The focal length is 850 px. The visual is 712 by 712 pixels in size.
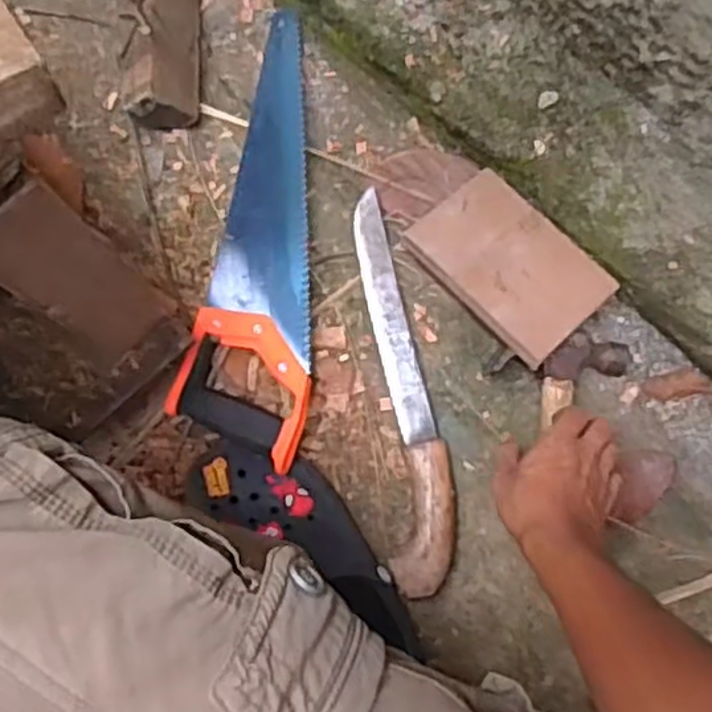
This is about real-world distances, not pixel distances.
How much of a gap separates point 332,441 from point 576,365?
22.9 cm

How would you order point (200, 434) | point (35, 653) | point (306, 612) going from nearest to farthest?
point (35, 653)
point (306, 612)
point (200, 434)

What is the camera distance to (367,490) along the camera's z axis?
76.0cm

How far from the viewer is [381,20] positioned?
0.77 m

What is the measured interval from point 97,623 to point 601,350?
55.7cm

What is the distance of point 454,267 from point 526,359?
10.1cm

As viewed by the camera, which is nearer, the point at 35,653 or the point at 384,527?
the point at 35,653

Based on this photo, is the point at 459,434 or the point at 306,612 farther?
the point at 459,434

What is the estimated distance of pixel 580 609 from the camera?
53.0 centimetres

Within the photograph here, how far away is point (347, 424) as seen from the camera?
2.518 ft

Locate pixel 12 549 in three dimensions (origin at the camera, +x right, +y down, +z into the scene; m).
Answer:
(-0.133, 0.075, 0.328)

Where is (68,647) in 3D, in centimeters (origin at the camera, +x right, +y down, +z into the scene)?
(-11.0, 11.1, 32.2)

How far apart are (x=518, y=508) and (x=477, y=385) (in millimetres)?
173

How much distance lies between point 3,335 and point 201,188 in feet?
0.74

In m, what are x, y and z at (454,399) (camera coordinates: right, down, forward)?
(0.089, 0.039, 0.775)

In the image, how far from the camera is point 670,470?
772 mm

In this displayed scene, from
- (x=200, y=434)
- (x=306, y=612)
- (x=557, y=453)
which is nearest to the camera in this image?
(x=306, y=612)

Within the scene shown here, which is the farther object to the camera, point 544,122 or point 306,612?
point 544,122

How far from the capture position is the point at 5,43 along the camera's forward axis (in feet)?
1.00

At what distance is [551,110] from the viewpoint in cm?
75.0

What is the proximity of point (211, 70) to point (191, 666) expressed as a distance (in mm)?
633

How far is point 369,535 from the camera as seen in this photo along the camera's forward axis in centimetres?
75.1

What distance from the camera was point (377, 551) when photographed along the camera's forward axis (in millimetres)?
748
